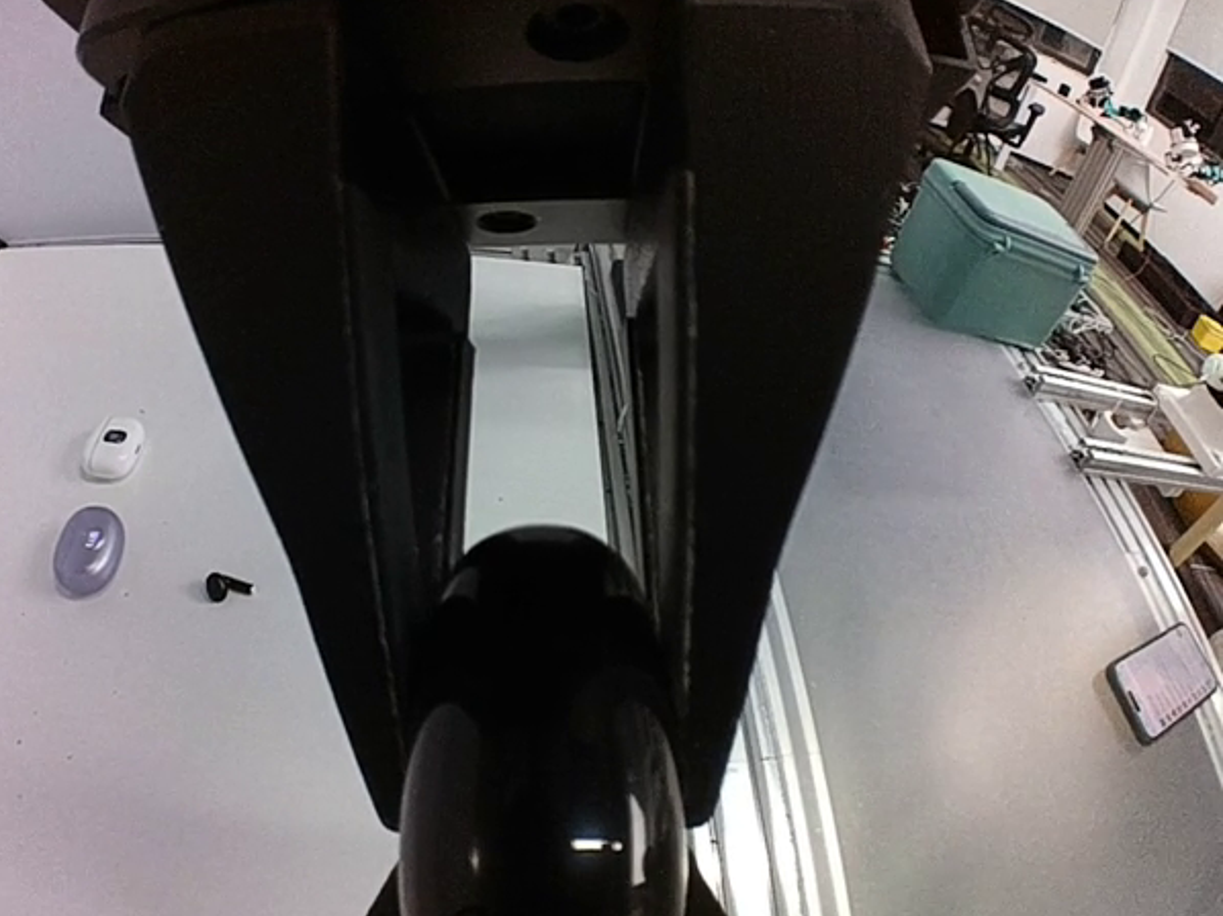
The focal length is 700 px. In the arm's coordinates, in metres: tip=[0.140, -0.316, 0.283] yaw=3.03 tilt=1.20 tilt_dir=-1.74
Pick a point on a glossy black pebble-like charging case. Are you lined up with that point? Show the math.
Glossy black pebble-like charging case: pixel (545, 743)
Spot straight below the gripper: (547, 823)
Error right in the image ≈ -0.007 m
Error up in the image ≈ -0.005 m, ignoring height (the point only appears above the landing spot because of the viewpoint)
Image right, in the arm's axes = (cos(yaw), sin(yaw)) = (cos(3.03), sin(3.03)) = (-0.994, 0.111)
Image up, in the arm's axes = (-sin(yaw), cos(yaw)) = (-0.111, -0.994)
Move = error right × image right + error up × image up = -0.007 × (-0.994, 0.111) + (-0.005) × (-0.111, -0.994) = (0.008, 0.004) m
Goal = tip + move = (0.140, -0.316) + (0.008, 0.004) = (0.148, -0.312) m
Distance to move = √(0.008² + 0.004²) = 0.009 m
Lined up (within 0.02 m)? 0.009 < 0.02, so yes
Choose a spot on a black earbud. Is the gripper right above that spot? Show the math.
Black earbud: pixel (228, 585)
Spot straight below the gripper: (547, 823)
Error right in the image ≈ -0.173 m
Error up in the image ≈ 0.201 m
Image right, in the arm's axes = (cos(yaw), sin(yaw)) = (cos(3.03), sin(3.03)) = (-0.994, 0.111)
Image up, in the arm's axes = (-sin(yaw), cos(yaw)) = (-0.111, -0.994)
Move = error right × image right + error up × image up = -0.173 × (-0.994, 0.111) + 0.201 × (-0.111, -0.994) = (0.150, -0.219) m
Goal = tip + move = (0.140, -0.316) + (0.150, -0.219) = (0.290, -0.535) m
Distance to move = √(0.150² + (-0.219)²) = 0.265 m
Lined up (within 0.02 m)? 0.265 ≥ 0.02, so no
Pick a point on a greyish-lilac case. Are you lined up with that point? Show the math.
Greyish-lilac case: pixel (93, 548)
Spot straight below the gripper: (547, 823)
Error right in the image ≈ -0.270 m
Error up in the image ≈ 0.202 m
Image right, in the arm's axes = (cos(yaw), sin(yaw)) = (cos(3.03), sin(3.03)) = (-0.994, 0.111)
Image up, in the arm's axes = (-sin(yaw), cos(yaw)) = (-0.111, -0.994)
Move = error right × image right + error up × image up = -0.270 × (-0.994, 0.111) + 0.202 × (-0.111, -0.994) = (0.246, -0.231) m
Goal = tip + move = (0.140, -0.316) + (0.246, -0.231) = (0.386, -0.547) m
Distance to move = √(0.246² + (-0.231)²) = 0.337 m
Lined up (within 0.02 m)? 0.337 ≥ 0.02, so no
